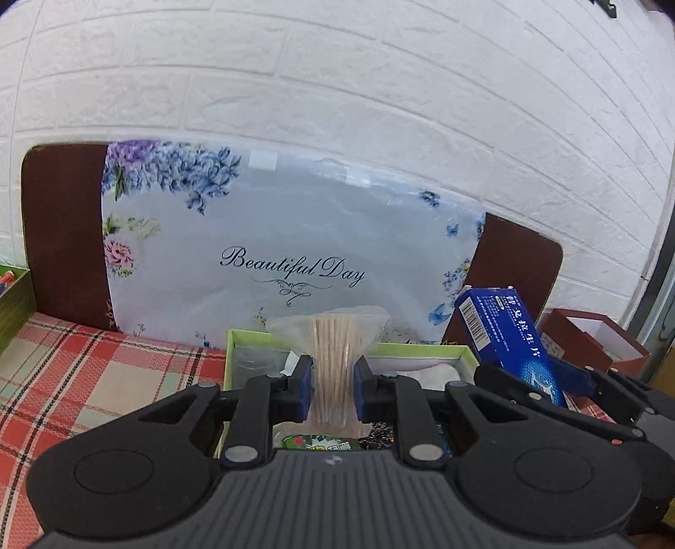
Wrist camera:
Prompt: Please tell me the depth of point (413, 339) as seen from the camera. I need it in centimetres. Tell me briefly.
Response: The camera sees point (413, 339) at a depth of 44.5cm.

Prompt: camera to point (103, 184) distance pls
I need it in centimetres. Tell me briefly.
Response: The distance between the lens and point (103, 184) is 27.3cm.

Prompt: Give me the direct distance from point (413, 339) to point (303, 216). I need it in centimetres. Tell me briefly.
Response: The estimated distance from point (303, 216) to point (413, 339) is 24.0cm.

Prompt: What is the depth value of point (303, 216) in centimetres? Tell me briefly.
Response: From where the picture was taken, point (303, 216) is about 34.0cm away.

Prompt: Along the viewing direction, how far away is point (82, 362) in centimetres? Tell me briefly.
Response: Seen from the camera, point (82, 362) lies at a depth of 28.7cm.

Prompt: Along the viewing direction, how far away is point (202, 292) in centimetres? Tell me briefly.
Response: The distance between the lens and point (202, 292) is 35.9cm.

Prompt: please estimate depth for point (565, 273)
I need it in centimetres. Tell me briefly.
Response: The estimated depth of point (565, 273) from the camera is 48.4cm.

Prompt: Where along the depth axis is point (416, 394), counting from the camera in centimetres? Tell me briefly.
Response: The camera is separated from point (416, 394) by 8.9cm.

